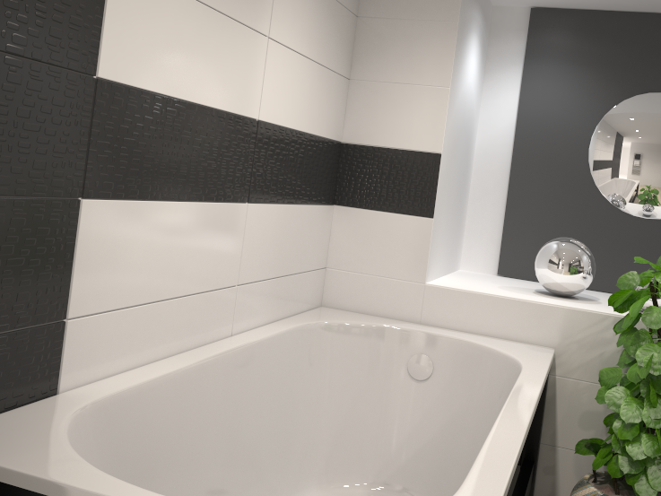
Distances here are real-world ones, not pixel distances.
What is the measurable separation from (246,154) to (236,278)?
42cm

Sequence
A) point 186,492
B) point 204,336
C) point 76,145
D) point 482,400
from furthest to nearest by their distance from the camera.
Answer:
point 482,400
point 204,336
point 186,492
point 76,145

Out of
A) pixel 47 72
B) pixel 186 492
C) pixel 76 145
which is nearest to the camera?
pixel 47 72

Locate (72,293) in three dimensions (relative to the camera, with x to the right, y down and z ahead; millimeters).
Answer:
(-594, 104, 1850)

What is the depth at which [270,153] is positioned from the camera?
2.78 metres

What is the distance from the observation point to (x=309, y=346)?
3.12 m

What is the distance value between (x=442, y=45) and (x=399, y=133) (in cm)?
42

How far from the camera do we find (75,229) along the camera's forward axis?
1.82 meters

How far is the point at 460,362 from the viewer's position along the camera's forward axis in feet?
10.4

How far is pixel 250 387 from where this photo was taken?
266 cm

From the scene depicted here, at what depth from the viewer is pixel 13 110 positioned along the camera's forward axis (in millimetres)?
1573

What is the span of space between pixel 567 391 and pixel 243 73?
71.6 inches

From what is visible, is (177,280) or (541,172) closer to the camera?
(177,280)

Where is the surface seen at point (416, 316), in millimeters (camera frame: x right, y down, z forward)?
(367, 288, 3415)

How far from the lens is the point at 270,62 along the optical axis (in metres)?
2.66

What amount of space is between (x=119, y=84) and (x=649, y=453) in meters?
2.10

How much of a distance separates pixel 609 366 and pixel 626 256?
91 cm

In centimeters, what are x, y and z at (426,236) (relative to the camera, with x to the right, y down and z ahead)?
(41, -5, 339)

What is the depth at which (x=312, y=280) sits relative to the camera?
134 inches

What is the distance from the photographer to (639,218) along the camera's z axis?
12.7 ft

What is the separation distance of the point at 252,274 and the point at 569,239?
150 centimetres

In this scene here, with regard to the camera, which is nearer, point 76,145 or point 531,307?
point 76,145

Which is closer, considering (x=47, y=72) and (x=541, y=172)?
(x=47, y=72)
